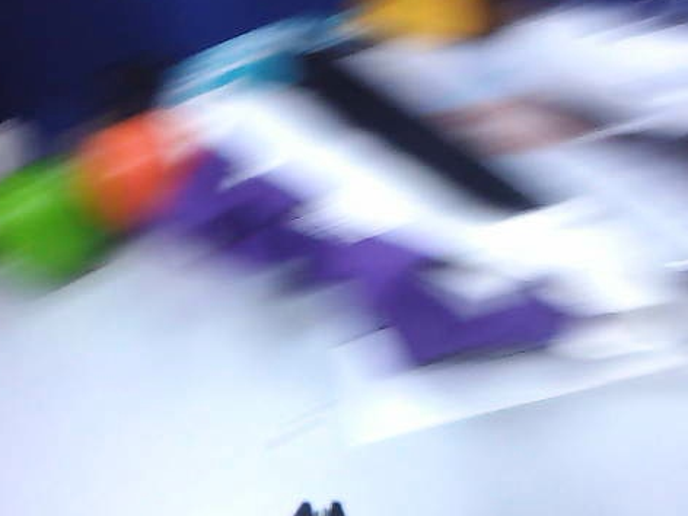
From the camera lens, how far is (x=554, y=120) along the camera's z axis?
366 millimetres

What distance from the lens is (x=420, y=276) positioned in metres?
0.260

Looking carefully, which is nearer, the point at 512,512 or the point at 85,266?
the point at 512,512

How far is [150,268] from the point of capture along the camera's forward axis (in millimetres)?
442

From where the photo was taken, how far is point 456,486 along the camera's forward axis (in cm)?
24.7

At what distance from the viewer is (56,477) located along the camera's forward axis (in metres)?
0.306

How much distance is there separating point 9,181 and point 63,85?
0.200 metres

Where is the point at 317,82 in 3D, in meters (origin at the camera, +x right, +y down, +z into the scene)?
(-0.018, -0.117, 0.443)

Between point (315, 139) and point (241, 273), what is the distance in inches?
3.76

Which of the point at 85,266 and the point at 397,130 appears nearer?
the point at 397,130

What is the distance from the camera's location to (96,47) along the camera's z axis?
0.597 meters

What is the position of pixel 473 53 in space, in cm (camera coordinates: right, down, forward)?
(9.4, -15.0, 48.2)

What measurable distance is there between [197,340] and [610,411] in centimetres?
21.3

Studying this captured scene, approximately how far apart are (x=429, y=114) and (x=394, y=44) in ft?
0.443

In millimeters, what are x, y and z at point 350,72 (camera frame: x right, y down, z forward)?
(5, -124, 444)

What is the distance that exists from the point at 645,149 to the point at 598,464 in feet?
0.547

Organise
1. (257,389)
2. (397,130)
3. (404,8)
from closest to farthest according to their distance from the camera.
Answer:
(257,389) → (397,130) → (404,8)

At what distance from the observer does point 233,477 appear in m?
0.279

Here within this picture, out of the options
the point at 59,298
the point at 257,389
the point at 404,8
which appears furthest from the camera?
the point at 404,8

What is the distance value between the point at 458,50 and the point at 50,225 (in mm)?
305

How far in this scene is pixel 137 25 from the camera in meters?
0.599

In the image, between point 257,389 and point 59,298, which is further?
point 59,298

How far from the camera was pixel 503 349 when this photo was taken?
297mm
